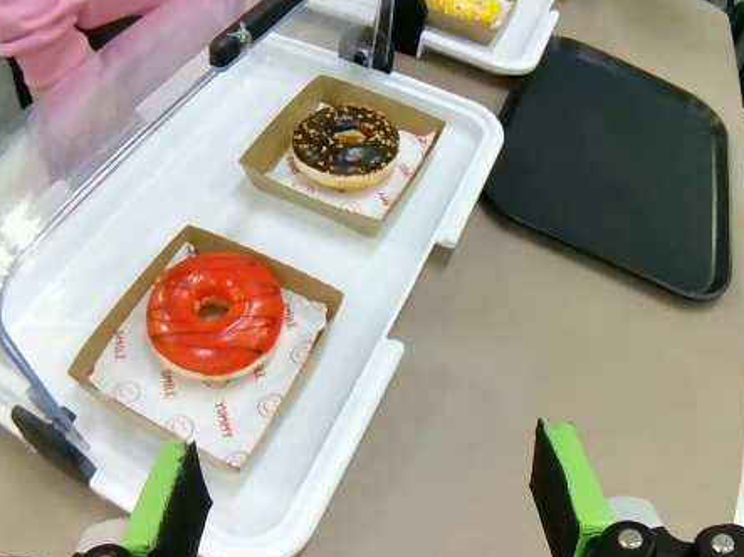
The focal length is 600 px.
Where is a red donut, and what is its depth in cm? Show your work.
Location: (217, 309)
Endpoints: (146, 315), (282, 315)
Span in pixels = 282 - 146 = 136 px
Real span ~ 9.1 cm
Depth = focal length * real span / span in pixels = 600 * 9.1 / 136 = 40.1 cm
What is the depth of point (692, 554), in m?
0.09
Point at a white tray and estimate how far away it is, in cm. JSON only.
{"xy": [183, 178], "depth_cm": 50.5}
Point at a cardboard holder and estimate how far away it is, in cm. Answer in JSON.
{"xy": [331, 91], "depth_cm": 55.4}
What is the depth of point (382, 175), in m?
0.50
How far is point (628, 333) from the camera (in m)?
0.46
